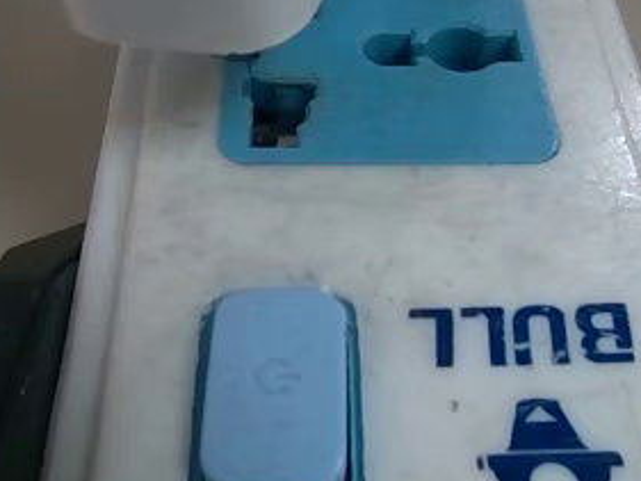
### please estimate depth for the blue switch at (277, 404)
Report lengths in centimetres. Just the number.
6.5

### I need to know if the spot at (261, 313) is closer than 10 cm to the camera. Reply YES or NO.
YES.

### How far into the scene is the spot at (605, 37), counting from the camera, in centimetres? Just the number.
9.1

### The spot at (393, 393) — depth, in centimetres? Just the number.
6.9

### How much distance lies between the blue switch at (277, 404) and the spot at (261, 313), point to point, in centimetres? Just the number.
0.7

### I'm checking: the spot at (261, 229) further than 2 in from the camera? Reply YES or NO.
YES.

